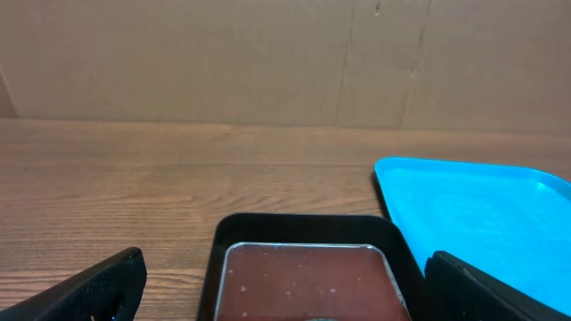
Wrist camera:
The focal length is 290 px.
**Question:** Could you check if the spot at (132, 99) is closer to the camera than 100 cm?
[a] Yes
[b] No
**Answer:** a

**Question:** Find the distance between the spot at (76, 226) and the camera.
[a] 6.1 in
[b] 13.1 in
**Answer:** b

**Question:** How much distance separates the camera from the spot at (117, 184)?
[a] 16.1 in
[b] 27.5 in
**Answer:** a

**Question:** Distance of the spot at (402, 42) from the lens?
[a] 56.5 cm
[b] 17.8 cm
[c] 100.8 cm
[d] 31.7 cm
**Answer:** a

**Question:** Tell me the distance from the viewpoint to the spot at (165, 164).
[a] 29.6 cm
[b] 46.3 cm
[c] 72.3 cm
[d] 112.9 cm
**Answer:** b

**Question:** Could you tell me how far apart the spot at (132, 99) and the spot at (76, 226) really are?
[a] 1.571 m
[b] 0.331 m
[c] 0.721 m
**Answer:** b

